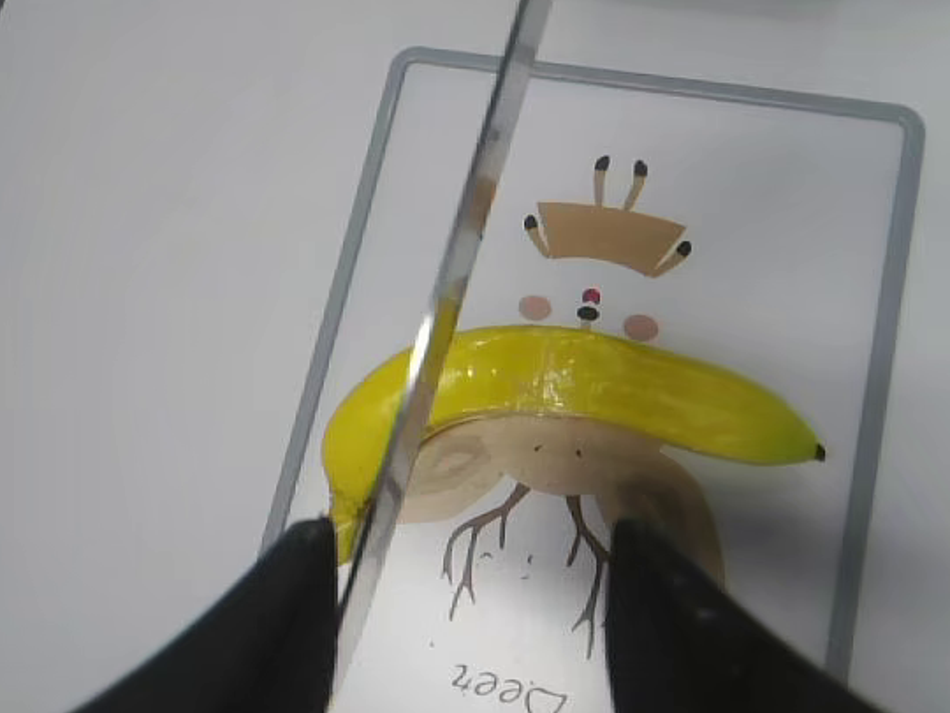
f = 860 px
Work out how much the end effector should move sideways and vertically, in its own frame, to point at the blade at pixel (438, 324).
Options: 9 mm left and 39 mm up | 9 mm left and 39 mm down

9 mm left and 39 mm down

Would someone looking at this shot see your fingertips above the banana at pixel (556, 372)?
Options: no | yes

no

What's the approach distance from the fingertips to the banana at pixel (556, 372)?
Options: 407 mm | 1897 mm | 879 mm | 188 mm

188 mm

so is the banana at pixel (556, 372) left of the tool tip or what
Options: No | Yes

No

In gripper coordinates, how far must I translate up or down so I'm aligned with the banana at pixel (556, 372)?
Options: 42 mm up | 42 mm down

42 mm down

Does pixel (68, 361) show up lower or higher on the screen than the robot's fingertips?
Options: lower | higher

higher

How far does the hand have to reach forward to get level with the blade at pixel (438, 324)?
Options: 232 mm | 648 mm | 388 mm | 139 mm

232 mm

